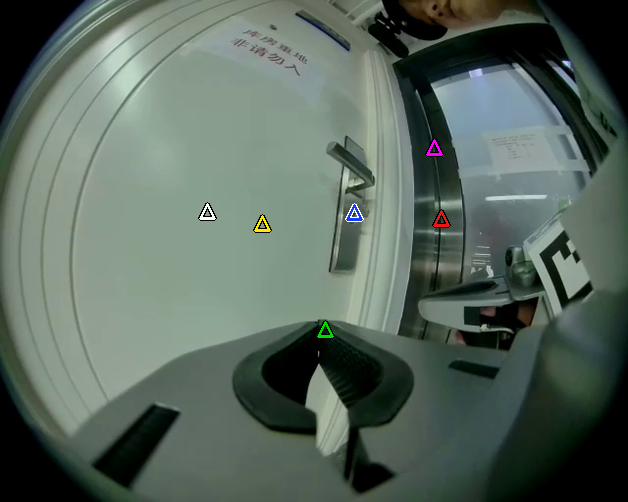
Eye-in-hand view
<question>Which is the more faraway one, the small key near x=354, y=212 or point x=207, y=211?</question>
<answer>The small key near x=354, y=212.</answer>
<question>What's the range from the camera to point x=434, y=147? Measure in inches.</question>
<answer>20.9 inches.</answer>
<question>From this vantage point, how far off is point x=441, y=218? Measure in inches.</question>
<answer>20.4 inches.</answer>
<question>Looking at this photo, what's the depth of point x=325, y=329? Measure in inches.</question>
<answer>3.7 inches.</answer>
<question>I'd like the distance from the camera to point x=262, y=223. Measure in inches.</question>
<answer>8.5 inches.</answer>
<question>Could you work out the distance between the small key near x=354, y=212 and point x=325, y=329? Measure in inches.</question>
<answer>10.9 inches.</answer>
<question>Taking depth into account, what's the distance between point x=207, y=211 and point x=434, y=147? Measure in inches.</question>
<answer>37.0 inches.</answer>
